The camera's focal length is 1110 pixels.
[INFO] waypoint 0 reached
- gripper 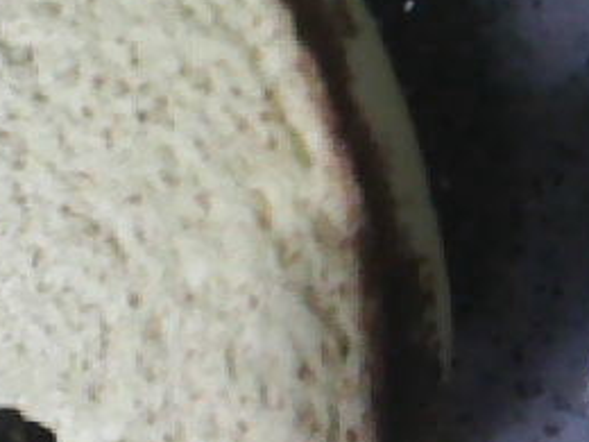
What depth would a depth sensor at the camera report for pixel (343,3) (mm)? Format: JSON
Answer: {"result_mm": 147}
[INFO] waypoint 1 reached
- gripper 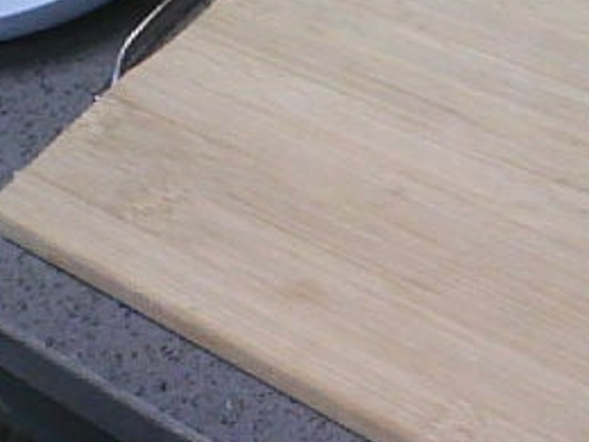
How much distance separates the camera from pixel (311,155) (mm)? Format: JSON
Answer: {"result_mm": 399}
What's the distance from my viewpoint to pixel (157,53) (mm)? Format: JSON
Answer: {"result_mm": 442}
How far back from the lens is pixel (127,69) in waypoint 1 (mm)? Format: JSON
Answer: {"result_mm": 458}
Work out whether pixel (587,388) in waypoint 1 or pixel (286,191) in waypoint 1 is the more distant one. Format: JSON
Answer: {"result": "pixel (286,191) in waypoint 1"}
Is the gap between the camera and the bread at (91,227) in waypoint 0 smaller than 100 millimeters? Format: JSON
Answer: {"result": false}
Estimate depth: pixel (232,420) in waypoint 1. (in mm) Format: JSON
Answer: {"result_mm": 354}
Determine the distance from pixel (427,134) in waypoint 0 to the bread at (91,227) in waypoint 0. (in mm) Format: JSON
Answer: {"result_mm": 54}
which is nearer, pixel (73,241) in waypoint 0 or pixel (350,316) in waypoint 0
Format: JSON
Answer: {"result": "pixel (350,316) in waypoint 0"}
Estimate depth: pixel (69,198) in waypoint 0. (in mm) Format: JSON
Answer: {"result_mm": 178}
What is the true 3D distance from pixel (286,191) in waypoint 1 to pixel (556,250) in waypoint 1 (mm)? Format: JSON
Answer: {"result_mm": 94}
